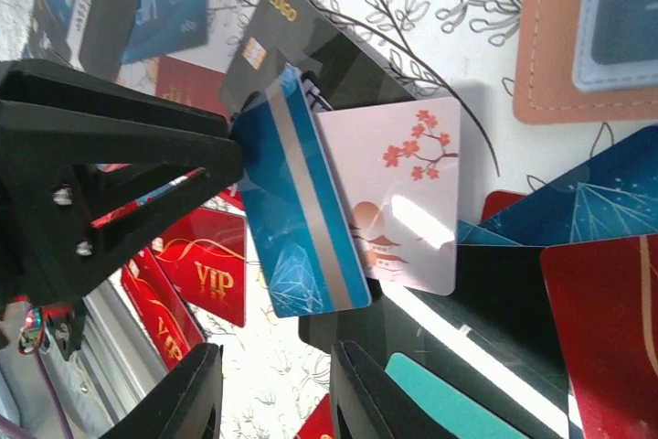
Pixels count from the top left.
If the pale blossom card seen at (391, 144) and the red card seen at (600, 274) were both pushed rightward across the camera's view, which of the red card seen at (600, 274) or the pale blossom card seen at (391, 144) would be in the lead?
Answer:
the red card
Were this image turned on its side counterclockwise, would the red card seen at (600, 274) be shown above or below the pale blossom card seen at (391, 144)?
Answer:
above
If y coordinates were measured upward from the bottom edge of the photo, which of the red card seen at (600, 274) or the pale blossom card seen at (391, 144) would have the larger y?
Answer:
the pale blossom card
